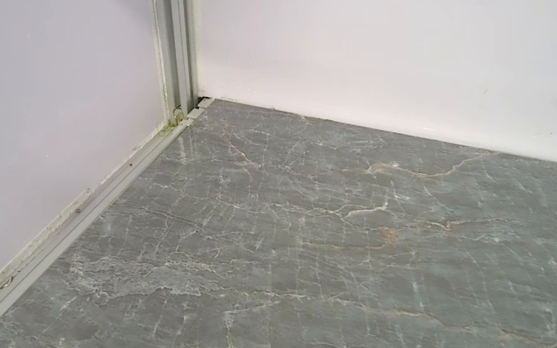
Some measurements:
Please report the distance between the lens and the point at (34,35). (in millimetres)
294
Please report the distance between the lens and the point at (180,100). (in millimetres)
486
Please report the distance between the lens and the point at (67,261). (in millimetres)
254
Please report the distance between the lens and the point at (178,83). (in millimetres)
481
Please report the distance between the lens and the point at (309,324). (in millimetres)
230
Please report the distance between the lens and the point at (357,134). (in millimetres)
419
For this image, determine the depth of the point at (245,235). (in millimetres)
288
